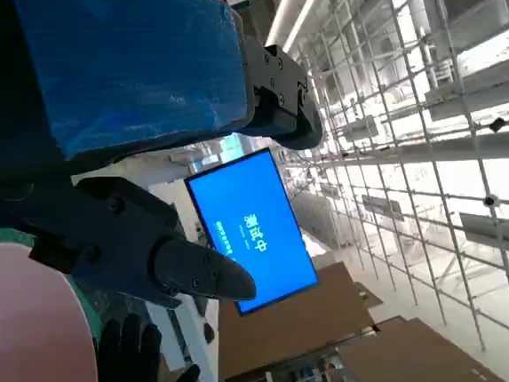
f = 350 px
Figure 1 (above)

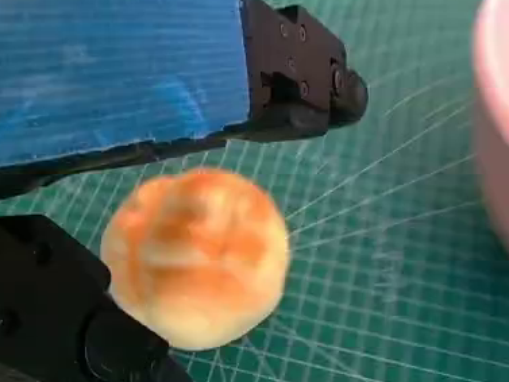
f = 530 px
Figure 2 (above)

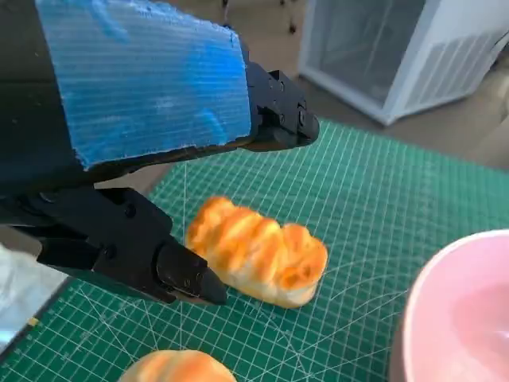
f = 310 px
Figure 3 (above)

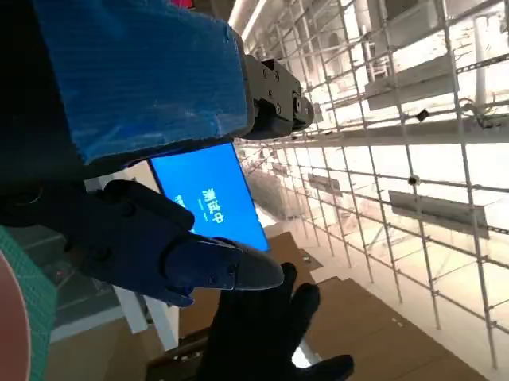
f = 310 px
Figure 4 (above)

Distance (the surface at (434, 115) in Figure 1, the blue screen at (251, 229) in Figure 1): 2.7m
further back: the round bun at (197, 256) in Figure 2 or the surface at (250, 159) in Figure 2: the surface at (250, 159) in Figure 2
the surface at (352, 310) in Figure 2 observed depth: 0.2m
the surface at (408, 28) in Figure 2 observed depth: 0.3m
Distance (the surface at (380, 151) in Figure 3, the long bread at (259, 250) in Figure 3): 0.2m
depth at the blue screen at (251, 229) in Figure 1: 1.4m
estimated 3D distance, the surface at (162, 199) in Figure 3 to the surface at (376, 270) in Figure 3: 0.2m
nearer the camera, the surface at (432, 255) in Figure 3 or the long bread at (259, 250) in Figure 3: the long bread at (259, 250) in Figure 3
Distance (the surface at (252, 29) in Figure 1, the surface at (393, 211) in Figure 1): 3.4m
